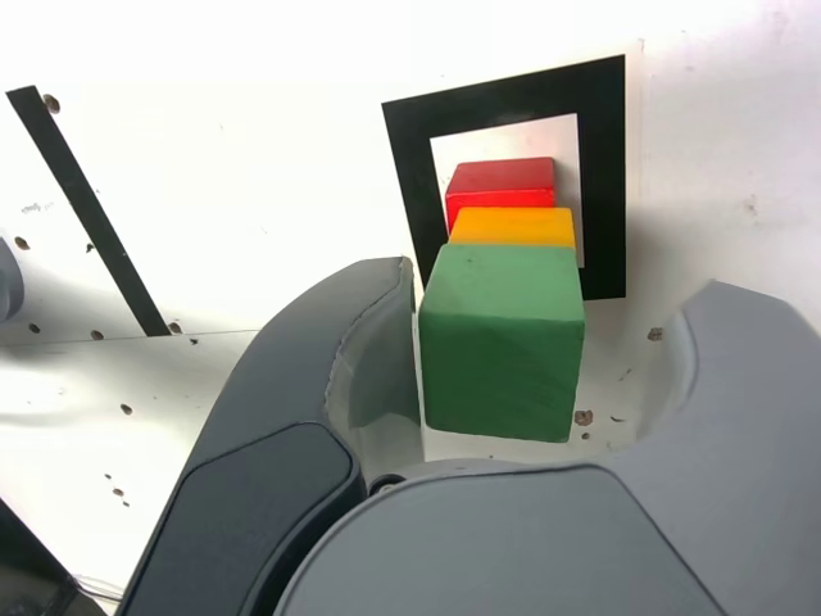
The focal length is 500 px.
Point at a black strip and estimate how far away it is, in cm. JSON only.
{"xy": [27, 102], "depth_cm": 25.1}
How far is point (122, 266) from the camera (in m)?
0.295
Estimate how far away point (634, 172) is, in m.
0.208
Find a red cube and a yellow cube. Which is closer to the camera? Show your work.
Red cube: pixel (520, 182), depth ≈ 19.0 cm
Yellow cube: pixel (480, 225), depth ≈ 16.5 cm
Compare the depths: 16.5 < 19.0
Closer to the camera: yellow cube
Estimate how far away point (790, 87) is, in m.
0.182
